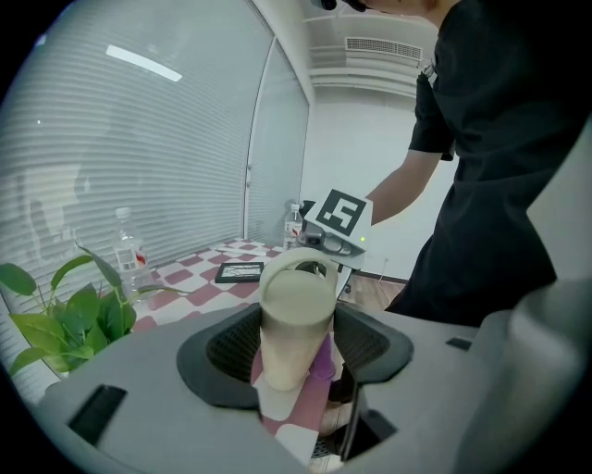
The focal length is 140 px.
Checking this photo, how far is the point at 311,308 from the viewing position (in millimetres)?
99

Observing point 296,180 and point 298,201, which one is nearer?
point 296,180

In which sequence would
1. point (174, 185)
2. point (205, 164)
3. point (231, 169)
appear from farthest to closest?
1. point (231, 169)
2. point (205, 164)
3. point (174, 185)

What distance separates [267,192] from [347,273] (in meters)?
1.020

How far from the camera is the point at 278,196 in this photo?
1.275 meters

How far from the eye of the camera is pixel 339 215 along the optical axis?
0.177m

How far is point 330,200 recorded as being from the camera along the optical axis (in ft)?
0.607

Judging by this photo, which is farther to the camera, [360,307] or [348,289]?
[348,289]

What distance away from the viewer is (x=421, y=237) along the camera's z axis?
5.533ft

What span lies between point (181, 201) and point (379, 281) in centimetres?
241.8

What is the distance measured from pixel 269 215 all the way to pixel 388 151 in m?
1.840

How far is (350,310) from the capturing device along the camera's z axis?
0.094 m

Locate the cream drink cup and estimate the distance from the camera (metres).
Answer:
(294, 301), 0.101 metres

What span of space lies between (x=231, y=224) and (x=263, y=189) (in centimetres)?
38.3

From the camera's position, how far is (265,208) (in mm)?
1078

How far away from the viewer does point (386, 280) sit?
1.925m

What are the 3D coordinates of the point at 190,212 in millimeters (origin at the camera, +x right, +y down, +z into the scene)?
(-458, -100, 507)

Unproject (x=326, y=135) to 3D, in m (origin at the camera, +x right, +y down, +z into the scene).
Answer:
(0.409, -1.385, 1.663)
